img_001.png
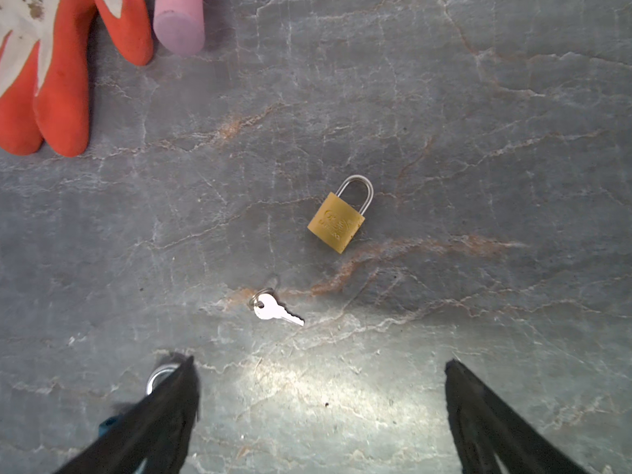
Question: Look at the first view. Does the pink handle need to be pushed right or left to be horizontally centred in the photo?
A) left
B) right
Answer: B

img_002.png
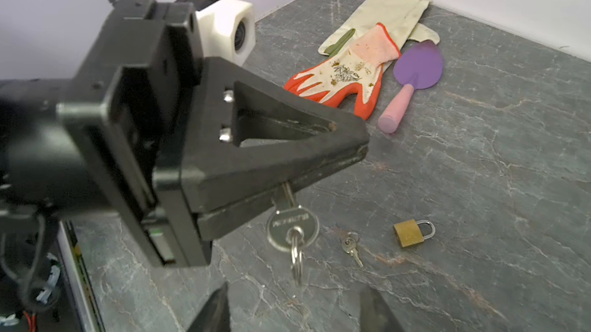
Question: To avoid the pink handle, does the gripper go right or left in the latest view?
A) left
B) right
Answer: A

